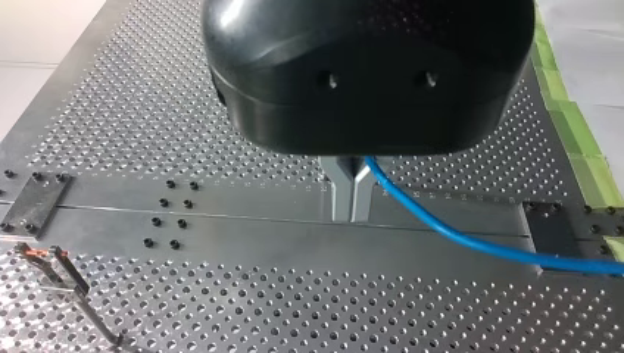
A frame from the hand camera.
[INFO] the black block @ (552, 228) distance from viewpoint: 53.9 centimetres.
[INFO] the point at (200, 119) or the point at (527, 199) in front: The point at (527, 199).
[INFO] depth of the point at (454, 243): 52.8 centimetres.
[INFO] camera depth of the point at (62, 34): 172.0 centimetres.
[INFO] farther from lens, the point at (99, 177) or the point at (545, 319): The point at (99, 177).
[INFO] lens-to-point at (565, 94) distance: 71.3 centimetres.
